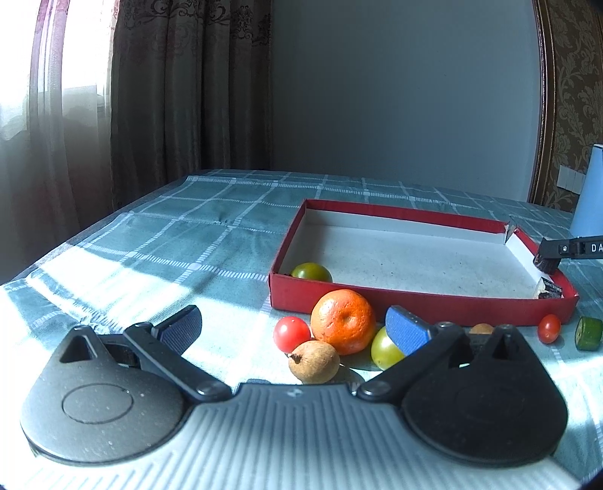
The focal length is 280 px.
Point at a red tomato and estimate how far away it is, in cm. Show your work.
Location: (291, 333)
Endpoints: (274, 343), (306, 323)
Size in pixels = √((306 − 274)² + (343 − 323)²) = 38 px
Real size ≈ 2.5 cm
Distance from the camera = focal length × real size ÷ size in pixels = 280 × 2.5 ÷ 38 = 18.4 cm
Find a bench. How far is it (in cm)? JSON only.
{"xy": [169, 234], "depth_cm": 34.6}
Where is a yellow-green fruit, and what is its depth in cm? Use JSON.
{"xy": [383, 348], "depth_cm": 16.0}
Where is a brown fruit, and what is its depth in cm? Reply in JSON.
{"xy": [313, 360], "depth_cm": 15.2}
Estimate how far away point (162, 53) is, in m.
0.673
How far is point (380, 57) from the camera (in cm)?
100.9
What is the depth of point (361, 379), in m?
0.164
